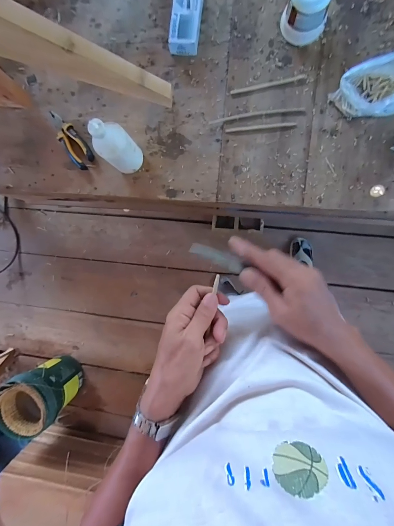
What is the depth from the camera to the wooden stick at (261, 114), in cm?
56.9
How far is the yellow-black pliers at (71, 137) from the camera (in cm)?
62.3
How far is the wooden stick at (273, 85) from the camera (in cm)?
56.7
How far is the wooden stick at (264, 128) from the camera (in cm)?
57.3
